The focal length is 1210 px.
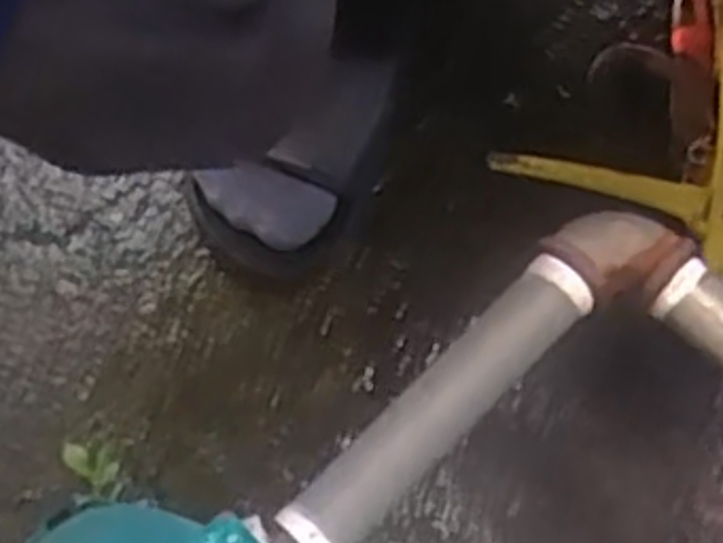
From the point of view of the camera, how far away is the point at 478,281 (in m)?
0.671

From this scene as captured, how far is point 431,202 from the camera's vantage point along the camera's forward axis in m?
0.681

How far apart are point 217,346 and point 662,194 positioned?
26.1 centimetres

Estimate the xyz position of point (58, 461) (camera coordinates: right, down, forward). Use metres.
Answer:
(-0.157, 0.097, 0.638)

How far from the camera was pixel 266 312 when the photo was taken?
66.6cm

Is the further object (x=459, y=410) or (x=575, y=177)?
(x=575, y=177)

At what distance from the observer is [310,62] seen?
0.397 meters

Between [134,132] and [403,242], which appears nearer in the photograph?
[134,132]

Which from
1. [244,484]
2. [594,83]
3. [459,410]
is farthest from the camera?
[594,83]

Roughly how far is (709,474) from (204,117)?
38.0 cm

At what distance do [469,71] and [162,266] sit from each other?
212mm

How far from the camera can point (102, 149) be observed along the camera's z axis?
0.369 meters

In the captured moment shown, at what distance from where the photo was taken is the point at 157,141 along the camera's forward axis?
380 millimetres

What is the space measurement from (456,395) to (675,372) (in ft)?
0.904

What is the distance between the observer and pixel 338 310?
66.5 cm

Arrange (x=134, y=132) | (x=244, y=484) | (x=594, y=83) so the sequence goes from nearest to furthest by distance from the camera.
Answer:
1. (x=134, y=132)
2. (x=244, y=484)
3. (x=594, y=83)

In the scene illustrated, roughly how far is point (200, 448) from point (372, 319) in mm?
114

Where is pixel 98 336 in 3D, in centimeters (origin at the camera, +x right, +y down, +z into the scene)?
(-14.3, 3.4, 66.5)

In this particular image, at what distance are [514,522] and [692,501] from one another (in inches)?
3.74

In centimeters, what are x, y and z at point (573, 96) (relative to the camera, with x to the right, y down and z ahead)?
(12.6, -10.4, 70.6)

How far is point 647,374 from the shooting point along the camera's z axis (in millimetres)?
658

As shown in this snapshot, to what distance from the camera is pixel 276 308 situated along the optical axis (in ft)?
2.186

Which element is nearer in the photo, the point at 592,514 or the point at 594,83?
the point at 592,514
